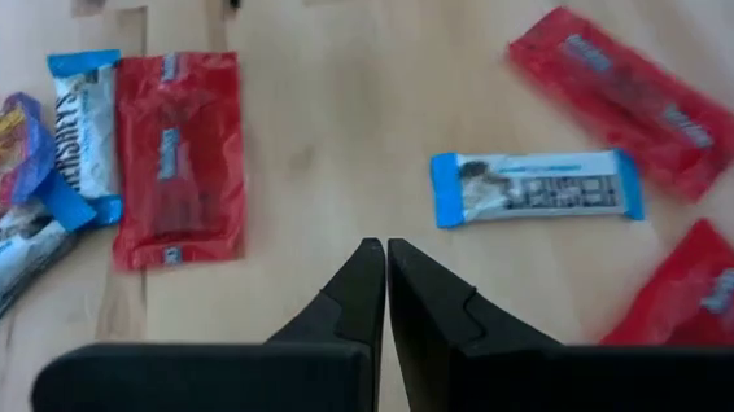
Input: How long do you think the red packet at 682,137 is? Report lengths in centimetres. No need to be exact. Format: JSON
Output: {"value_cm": 11}
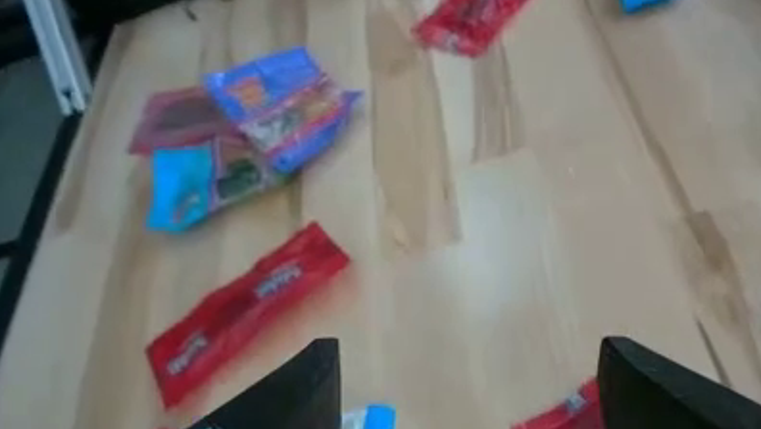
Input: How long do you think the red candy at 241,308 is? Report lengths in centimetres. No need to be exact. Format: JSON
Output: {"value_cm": 11}
